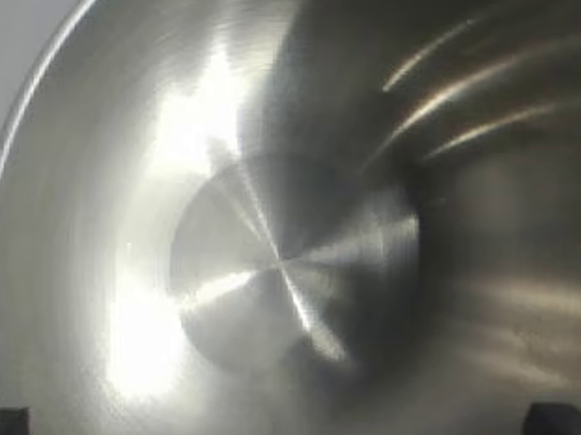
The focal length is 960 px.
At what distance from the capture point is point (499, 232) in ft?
1.031

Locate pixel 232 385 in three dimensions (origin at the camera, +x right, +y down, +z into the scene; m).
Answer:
(-0.020, 0.057, 0.323)

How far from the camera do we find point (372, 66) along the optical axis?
30.7cm

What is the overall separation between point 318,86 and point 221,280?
7.3 cm

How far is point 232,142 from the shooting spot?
1.070 ft

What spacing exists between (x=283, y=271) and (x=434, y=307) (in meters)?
0.054

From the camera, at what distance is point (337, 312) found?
33.6 cm

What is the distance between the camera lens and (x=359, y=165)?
1.085 feet

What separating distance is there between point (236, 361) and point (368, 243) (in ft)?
0.204

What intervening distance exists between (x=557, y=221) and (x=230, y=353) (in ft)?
0.378

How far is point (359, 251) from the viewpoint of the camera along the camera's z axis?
33.9 centimetres

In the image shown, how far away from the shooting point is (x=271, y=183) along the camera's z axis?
33.0 centimetres

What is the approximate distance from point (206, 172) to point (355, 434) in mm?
101

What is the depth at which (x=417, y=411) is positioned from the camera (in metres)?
0.321

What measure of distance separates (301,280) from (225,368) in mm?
41

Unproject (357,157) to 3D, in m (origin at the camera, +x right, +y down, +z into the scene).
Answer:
(0.023, -0.020, 0.330)

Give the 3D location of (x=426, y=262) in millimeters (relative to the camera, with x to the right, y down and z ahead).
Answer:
(47, 16, 335)

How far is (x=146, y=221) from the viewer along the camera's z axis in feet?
1.034
